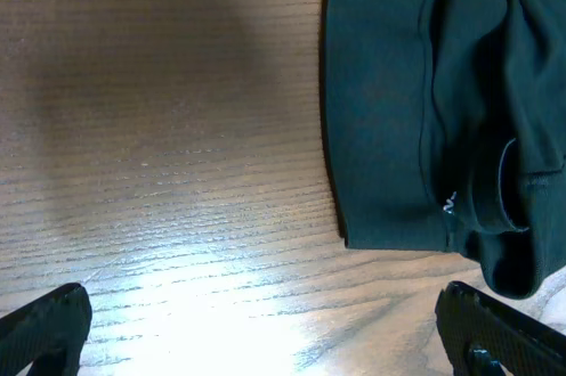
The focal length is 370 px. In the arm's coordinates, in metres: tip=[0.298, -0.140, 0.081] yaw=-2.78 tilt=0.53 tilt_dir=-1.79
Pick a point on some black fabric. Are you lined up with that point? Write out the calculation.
Black fabric: pixel (476, 97)
Spot straight below the gripper: (205, 236)
Gap right in the picture: about 0.147 m
Gap up in the picture: about 0.075 m
Picture right, in the arm's axes = (cos(yaw), sin(yaw)) = (cos(-2.78), sin(-2.78)) = (-0.935, -0.354)
Picture up, in the arm's axes = (-sin(yaw), cos(yaw)) = (0.354, -0.935)
Move = gap right * picture right + gap up * picture up = 0.147 * (-0.935, -0.354) + 0.075 * (0.354, -0.935) = (-0.111, -0.122) m
Target = tip + move = (0.298, -0.140) + (-0.111, -0.122) = (0.187, -0.262) m
Distance to move = sqrt((-0.111)^2 + (-0.122)^2) = 0.165 m
Lined up (within 0.02 m)? 0.165 >= 0.02, so no
